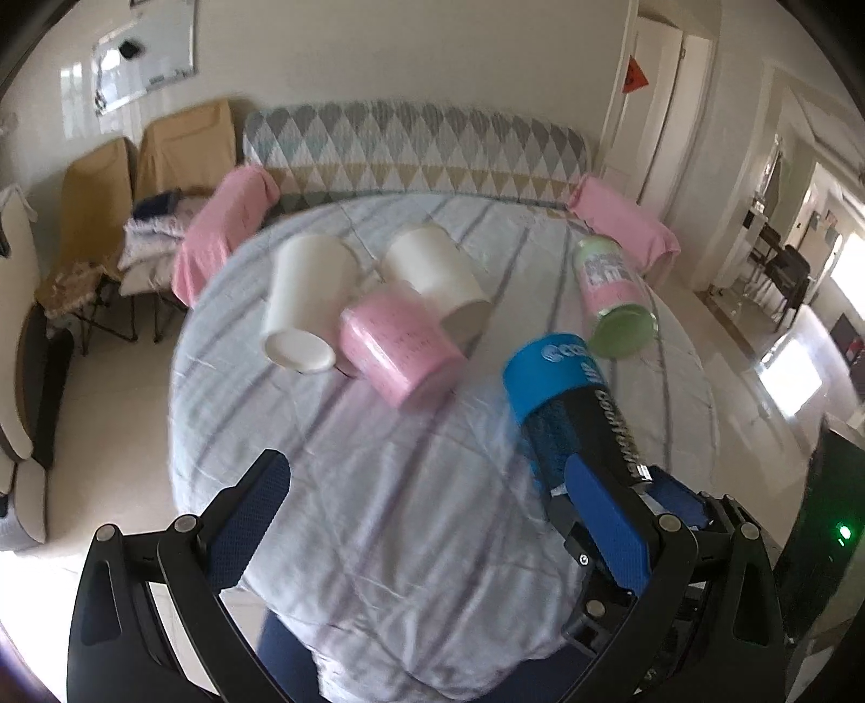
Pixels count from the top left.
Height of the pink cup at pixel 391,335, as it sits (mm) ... 56
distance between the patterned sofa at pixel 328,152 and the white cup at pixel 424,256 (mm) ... 1132
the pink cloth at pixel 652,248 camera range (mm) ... 1044
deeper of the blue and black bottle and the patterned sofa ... patterned sofa
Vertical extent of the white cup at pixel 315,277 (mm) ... 64
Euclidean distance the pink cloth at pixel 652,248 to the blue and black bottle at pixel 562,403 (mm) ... 1279
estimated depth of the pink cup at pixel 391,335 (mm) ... 194
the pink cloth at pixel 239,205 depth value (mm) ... 775
